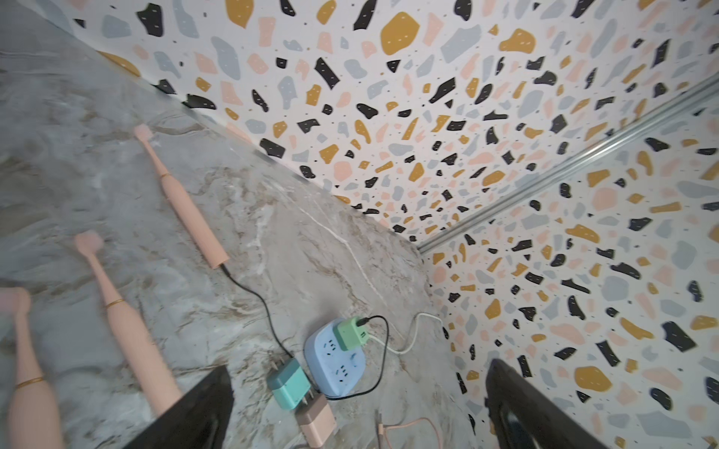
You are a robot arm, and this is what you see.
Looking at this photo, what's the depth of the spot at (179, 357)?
11.0 in
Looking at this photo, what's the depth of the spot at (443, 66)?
19.2 in
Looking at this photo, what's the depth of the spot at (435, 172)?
27.9 in
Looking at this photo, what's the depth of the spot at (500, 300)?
30.8 in
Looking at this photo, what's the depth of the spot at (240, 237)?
16.0 in
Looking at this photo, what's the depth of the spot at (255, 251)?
16.3 in
